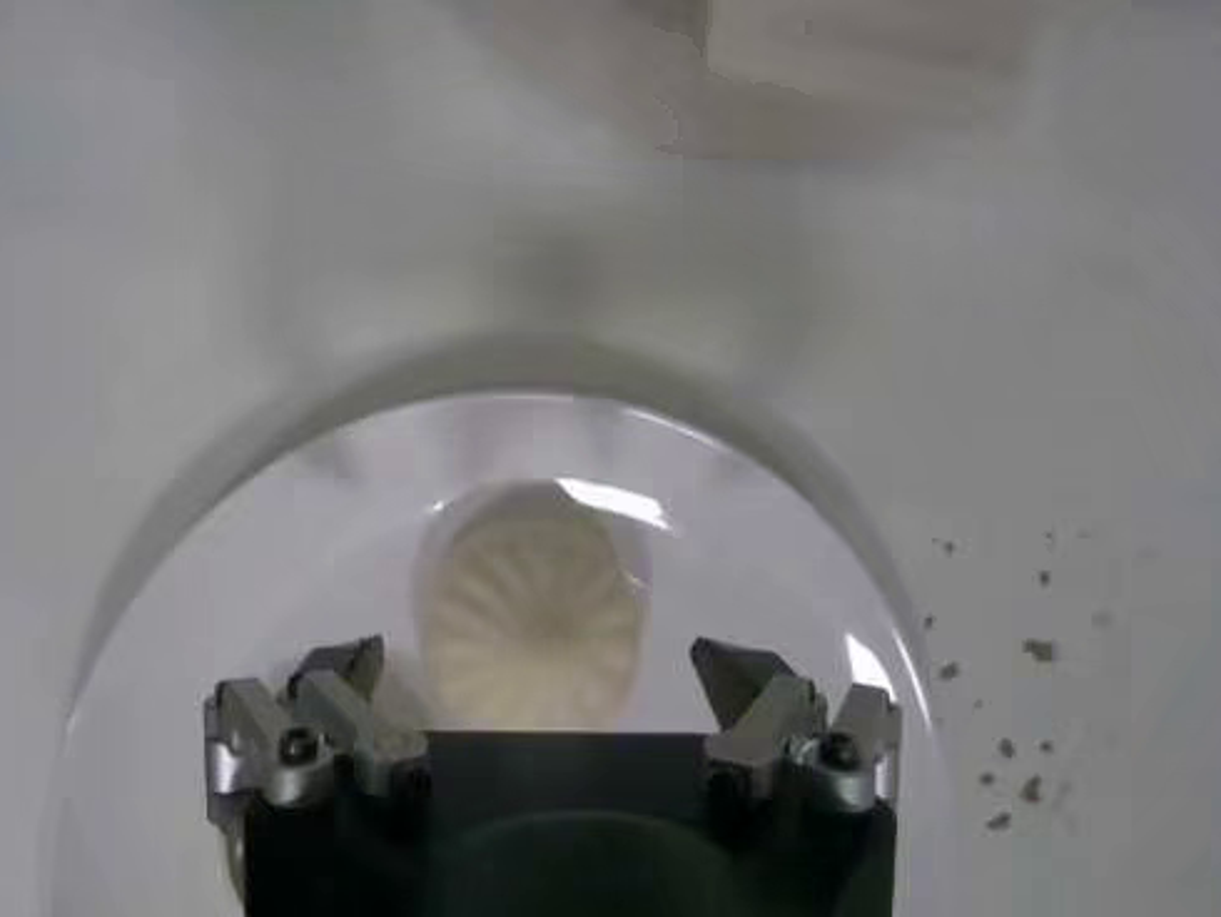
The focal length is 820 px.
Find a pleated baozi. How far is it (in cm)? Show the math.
Location: (532, 606)
Edge pixels: (422, 617), (644, 617)
Span in the image = 644 - 422 = 222 px
Real span: about 8.1 cm
Depth = focal length * real span / span in the image = 820 * 8.1 / 222 = 29.9 cm
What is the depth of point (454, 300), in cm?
30.7
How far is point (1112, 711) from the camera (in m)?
0.33
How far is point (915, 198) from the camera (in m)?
0.33
